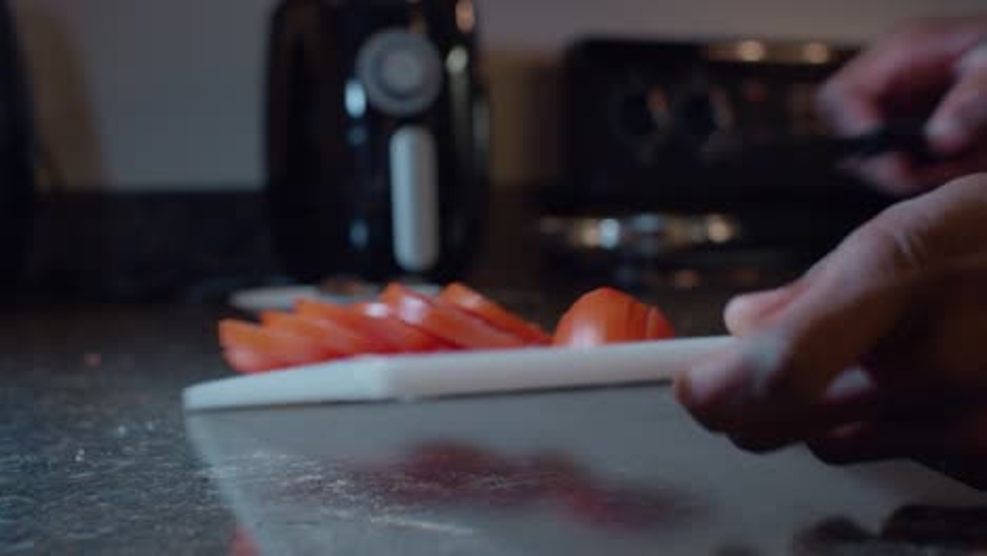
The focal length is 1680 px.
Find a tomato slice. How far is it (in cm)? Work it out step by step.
Pixel: (446, 321)
Endpoints: (380, 295), (521, 346)
Span in the image = √((521 − 380)² + (346 − 295)²) = 150 px
True span ≈ 6.1 cm
Distance = focal length × true span / span in the image = 1680 × 6.1 / 150 = 68.3 cm
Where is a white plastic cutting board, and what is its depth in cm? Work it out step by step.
Pixel: (454, 375)
Endpoints: (184, 396), (728, 342)
Span in the image = √((728 − 184)² + (396 − 342)²) = 547 px
True span ≈ 21.5 cm
Distance = focal length × true span / span in the image = 1680 × 21.5 / 547 = 66.0 cm
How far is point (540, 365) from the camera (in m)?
0.659
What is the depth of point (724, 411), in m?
0.464
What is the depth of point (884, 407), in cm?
49.1
